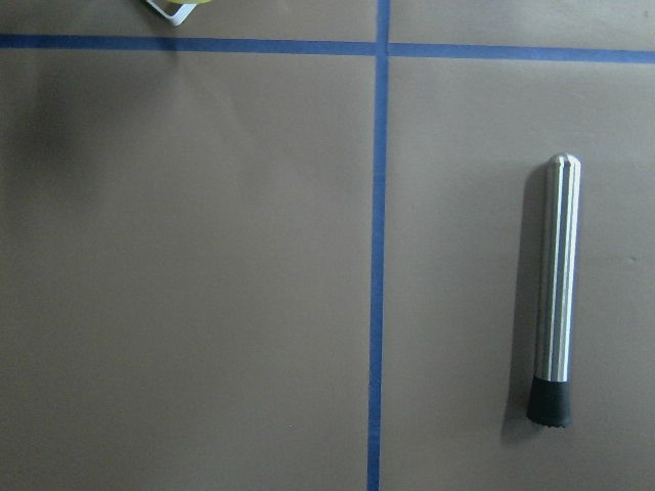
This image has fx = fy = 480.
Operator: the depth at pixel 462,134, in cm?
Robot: Estimated at 36.5 cm.
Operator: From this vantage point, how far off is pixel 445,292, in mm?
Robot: I'd estimate 375 mm.
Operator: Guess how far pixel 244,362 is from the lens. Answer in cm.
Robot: 37.3 cm or so.
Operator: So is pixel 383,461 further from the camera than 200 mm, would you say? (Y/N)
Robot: Y
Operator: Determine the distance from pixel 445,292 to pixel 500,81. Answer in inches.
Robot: It's about 6.6 in.
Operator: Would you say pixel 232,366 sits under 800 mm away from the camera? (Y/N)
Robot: Y
